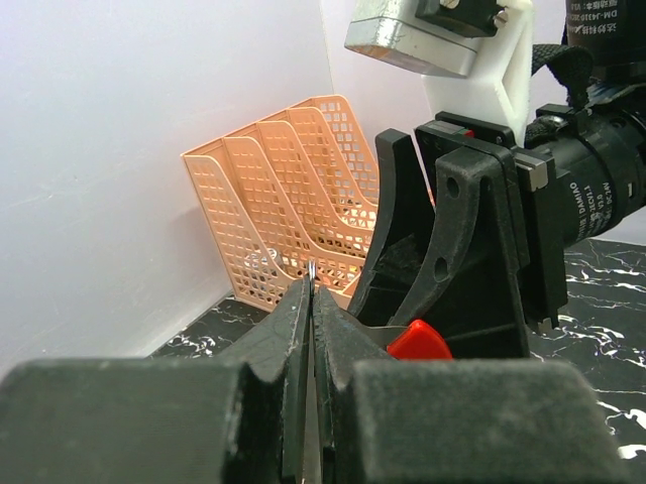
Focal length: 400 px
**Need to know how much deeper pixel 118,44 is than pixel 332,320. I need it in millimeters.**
458 millimetres

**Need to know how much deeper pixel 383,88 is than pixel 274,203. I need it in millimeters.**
162 millimetres

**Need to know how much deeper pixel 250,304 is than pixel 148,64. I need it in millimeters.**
101 millimetres

